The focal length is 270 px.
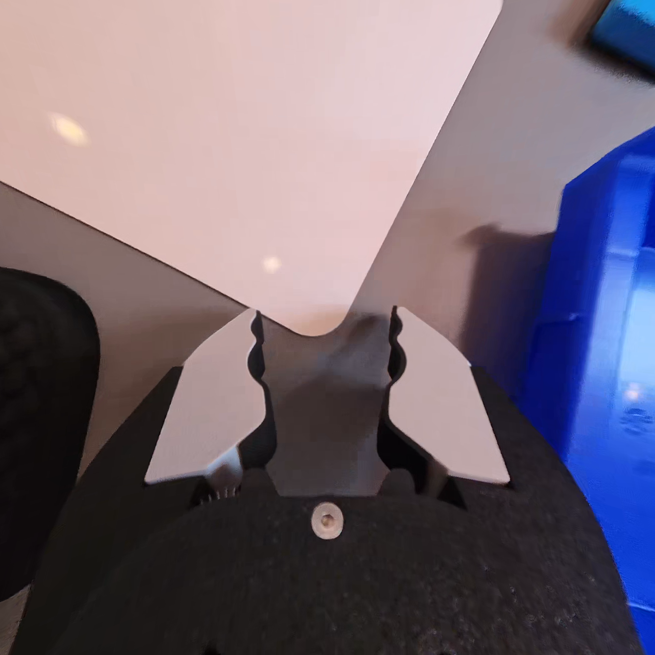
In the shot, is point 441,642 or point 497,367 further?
point 497,367

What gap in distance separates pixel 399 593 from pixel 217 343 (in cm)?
8.6

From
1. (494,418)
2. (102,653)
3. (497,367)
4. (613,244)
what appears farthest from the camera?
(497,367)

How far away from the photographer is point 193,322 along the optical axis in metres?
0.16

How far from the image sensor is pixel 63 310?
14.9cm

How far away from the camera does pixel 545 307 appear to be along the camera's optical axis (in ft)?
0.41

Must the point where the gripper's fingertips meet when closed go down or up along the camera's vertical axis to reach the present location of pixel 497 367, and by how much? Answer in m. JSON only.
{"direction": "down", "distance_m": 0.030}

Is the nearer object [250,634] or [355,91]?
[250,634]

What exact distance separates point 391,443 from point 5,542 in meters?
0.21

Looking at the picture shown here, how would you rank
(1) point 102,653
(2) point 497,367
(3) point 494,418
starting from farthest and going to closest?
1. (2) point 497,367
2. (3) point 494,418
3. (1) point 102,653

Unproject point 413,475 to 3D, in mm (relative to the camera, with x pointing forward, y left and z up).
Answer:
(69, -21, -37)

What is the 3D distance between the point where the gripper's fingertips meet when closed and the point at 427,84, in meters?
0.14

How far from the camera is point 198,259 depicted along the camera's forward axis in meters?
0.16

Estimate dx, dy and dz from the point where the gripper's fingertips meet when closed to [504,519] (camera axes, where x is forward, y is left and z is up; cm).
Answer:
(-9.1, -3.4, -4.5)

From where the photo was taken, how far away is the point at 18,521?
14.4 cm

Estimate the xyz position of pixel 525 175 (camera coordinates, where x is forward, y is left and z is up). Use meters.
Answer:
(0.153, -0.110, 0.085)

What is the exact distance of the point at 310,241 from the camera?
0.16 m

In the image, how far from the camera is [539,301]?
0.492ft

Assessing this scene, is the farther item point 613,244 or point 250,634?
point 613,244

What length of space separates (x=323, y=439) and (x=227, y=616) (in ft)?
0.39

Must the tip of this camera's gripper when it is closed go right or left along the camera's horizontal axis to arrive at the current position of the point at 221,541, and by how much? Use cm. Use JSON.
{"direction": "left", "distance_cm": 1.8}

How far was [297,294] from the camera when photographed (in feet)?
0.51

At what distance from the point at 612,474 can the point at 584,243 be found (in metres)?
0.12

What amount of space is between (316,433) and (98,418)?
12.8 cm

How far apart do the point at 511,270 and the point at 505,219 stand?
0.03 m

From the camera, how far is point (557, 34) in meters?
0.15

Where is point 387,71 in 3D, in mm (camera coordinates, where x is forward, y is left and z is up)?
(157, -34, 146)
